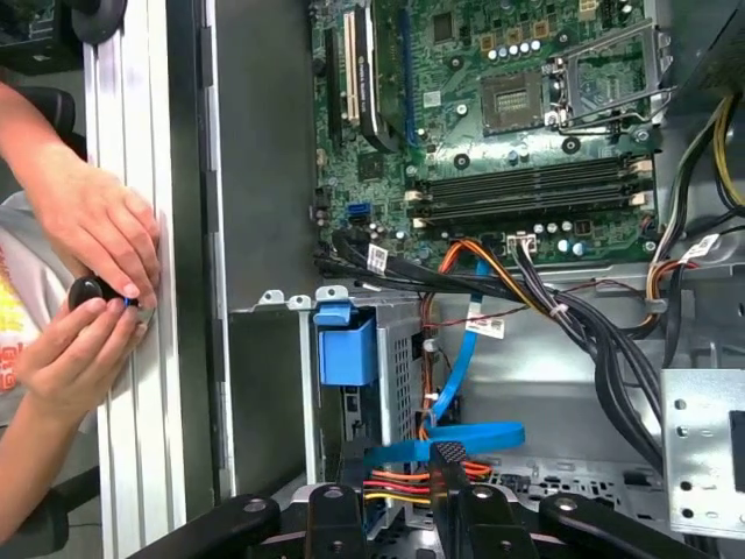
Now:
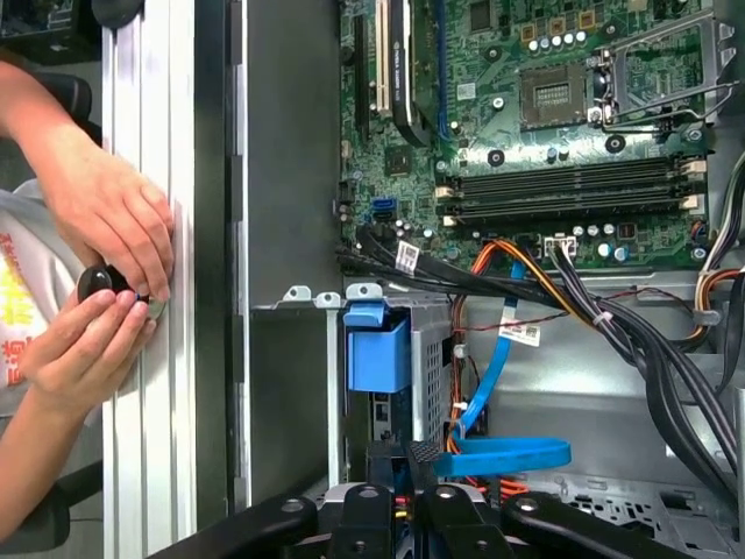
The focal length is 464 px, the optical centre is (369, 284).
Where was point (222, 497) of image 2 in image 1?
[209, 489]
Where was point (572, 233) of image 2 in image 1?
[533, 231]
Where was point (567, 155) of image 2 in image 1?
[527, 157]
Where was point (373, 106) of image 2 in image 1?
[344, 115]
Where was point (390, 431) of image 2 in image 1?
[360, 421]
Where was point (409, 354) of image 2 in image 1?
[375, 349]
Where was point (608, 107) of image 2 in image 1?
[563, 111]
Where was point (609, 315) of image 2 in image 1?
[564, 306]
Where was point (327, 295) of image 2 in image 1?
[299, 297]
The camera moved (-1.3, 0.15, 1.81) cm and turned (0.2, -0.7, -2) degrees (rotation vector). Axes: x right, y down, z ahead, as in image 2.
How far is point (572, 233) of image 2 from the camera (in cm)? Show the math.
Same point in image 1: (533, 231)
Lens distortion: small
With the camera's turn undone = (533, 231) rotated by (-0.2, 0.7, 2) degrees = (541, 238)
Disparity in x = 541 - 572 = -31 px
Pixels from centre = 541 - 369 = 172 px
Depth = (focal length · move right - pixels from centre · move ahead) / disparity = (464 · (-1.3) - 172 · 1.81) / (-31) = (-603.2 - 311.32) / (-31) = -914.52 / (-31) = 29.5 cm
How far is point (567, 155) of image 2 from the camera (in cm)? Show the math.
Same point in image 1: (527, 157)
Lens distortion: small
With the camera's turn undone = (527, 157) rotated by (-0.2, 0.7, 2) degrees = (538, 164)
Disparity in x = 538 - 567 = -29 px
Pixels from centre = 538 - 369 = 169 px
Depth = (focal length · move right - pixels from centre · move ahead) / disparity = (464 · (-1.3) - 169 · 1.81) / (-29) = (-603.2 - 305.89) / (-29) = -909.09 / (-29) = 31.3 cm
